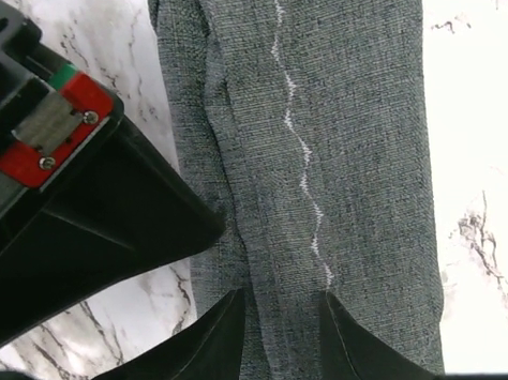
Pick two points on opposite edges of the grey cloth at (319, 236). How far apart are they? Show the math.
Physical size ≈ 8.1 cm
Opposite edges: (218, 244), (434, 228)
Apparent size = √((434 - 218)² + (244 - 228)²) = 217 px
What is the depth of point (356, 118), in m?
0.146
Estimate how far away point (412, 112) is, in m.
0.148
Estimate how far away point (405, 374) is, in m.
0.076
